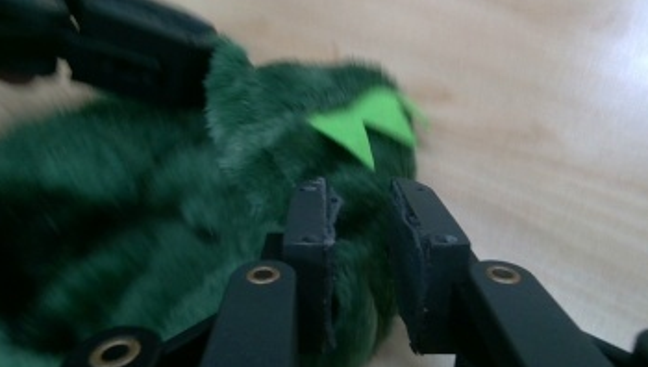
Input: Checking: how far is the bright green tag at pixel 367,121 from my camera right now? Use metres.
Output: approximately 0.105 metres
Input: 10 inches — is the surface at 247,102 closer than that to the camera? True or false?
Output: true
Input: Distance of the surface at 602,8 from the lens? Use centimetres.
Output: approximately 16.1 centimetres
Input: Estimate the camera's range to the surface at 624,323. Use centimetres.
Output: approximately 10.7 centimetres
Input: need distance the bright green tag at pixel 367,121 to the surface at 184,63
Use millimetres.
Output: approximately 55 millimetres
